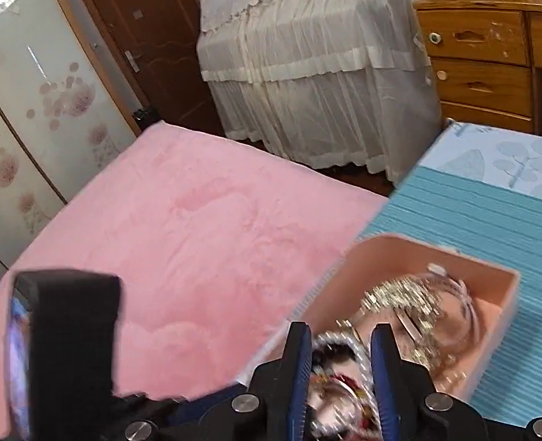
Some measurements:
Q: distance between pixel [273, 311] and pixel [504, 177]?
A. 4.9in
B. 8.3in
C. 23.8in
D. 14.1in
D
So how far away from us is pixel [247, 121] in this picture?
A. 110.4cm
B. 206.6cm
B
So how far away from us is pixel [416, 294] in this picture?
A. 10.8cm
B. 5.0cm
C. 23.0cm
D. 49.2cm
C
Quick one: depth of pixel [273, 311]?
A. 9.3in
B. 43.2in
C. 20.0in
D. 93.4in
C
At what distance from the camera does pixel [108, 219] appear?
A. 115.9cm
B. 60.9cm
A
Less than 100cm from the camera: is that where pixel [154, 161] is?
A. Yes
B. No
B
